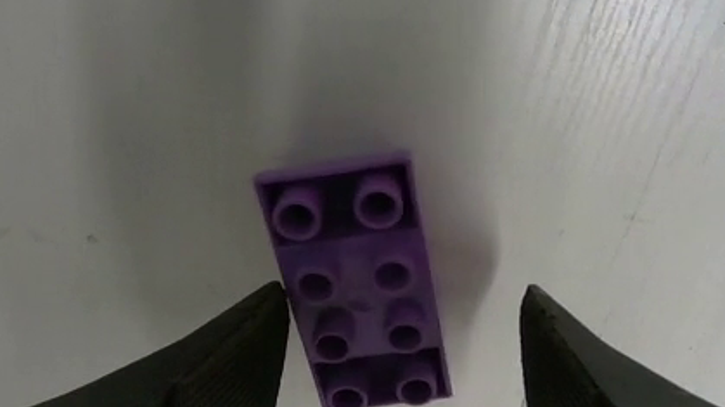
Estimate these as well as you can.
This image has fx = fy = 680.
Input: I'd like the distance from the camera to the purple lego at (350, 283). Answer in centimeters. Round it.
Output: I'd estimate 14cm.
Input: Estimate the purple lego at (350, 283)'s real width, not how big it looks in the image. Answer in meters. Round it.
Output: 0.03m wide.
